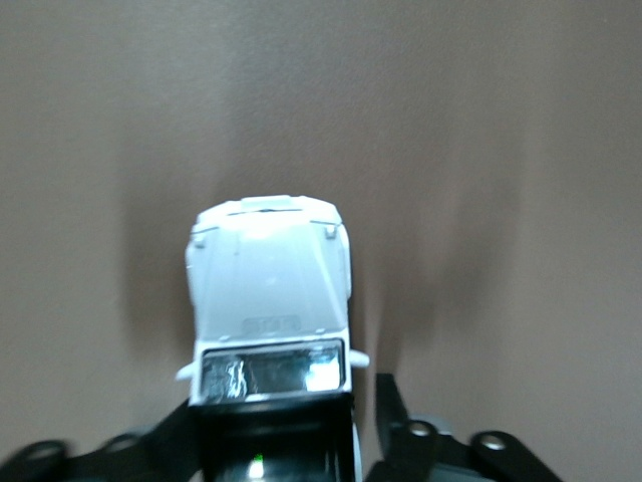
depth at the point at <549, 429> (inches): 6.5
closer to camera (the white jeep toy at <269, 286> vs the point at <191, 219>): white jeep toy at <269, 286>
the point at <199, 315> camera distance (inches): 4.5
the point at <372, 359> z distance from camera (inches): 6.1
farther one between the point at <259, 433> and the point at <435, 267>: point at <435, 267>
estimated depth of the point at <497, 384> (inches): 6.3
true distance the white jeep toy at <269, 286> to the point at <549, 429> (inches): 5.6
